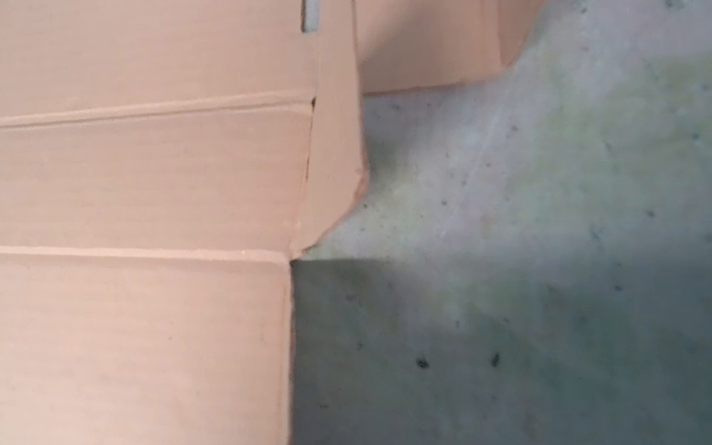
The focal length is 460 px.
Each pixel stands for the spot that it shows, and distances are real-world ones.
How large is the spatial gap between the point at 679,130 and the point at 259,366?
104mm

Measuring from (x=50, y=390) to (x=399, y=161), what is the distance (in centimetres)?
11.3

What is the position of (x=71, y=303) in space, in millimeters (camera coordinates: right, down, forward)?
(-82, 22, 121)

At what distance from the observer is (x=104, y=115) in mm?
130

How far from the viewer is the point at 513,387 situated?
0.108 meters

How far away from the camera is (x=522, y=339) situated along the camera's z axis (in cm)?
10.9

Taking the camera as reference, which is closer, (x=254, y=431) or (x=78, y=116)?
(x=254, y=431)

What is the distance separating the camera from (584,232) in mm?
110

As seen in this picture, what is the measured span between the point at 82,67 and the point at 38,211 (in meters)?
0.045

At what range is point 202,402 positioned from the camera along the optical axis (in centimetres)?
11.2

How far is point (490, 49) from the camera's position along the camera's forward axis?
0.382ft

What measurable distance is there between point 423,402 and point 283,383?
1.28 inches

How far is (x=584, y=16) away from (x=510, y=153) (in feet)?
0.111

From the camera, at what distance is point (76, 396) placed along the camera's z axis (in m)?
0.117

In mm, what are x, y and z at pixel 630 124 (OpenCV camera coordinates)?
(58, -20, 111)

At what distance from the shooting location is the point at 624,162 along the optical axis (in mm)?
111

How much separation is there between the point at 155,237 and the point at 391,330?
6.6 centimetres

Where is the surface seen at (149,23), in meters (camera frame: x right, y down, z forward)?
(-0.062, -0.056, 0.130)

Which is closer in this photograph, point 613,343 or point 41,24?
point 613,343

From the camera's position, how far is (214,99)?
0.123 meters

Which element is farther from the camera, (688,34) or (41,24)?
(41,24)
